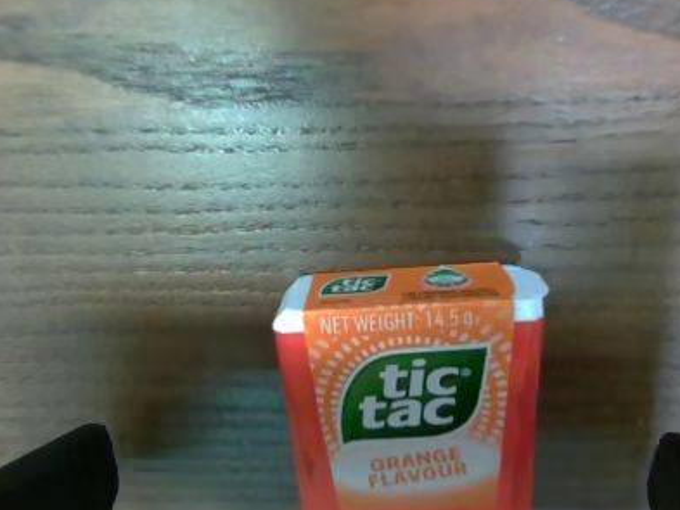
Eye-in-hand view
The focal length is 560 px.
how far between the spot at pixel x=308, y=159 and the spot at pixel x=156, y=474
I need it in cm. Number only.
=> 6.6
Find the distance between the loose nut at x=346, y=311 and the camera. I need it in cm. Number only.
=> Not found.
